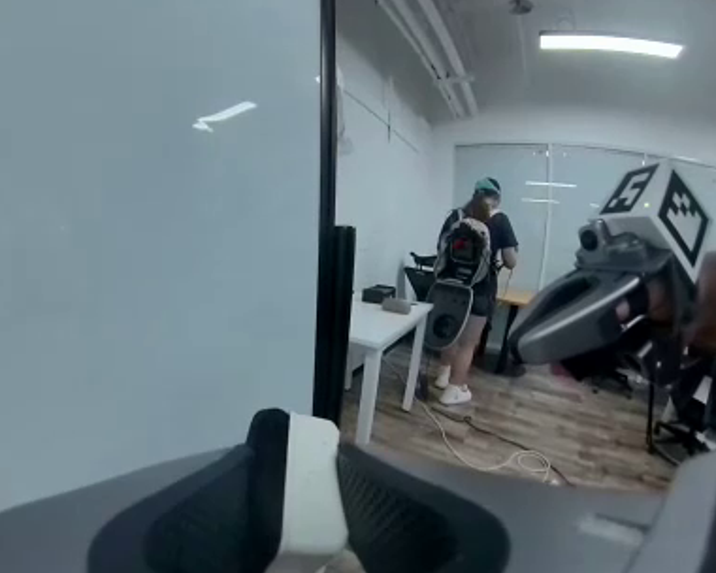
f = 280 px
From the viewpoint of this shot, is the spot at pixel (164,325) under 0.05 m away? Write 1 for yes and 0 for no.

0

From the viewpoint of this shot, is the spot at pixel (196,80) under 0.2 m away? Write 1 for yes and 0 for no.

1

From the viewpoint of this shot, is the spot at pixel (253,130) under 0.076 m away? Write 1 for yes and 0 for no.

0

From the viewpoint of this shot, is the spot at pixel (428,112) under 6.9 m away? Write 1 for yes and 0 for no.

1

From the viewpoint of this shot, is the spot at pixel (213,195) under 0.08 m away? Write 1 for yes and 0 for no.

0

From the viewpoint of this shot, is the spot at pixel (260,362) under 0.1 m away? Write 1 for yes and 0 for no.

0

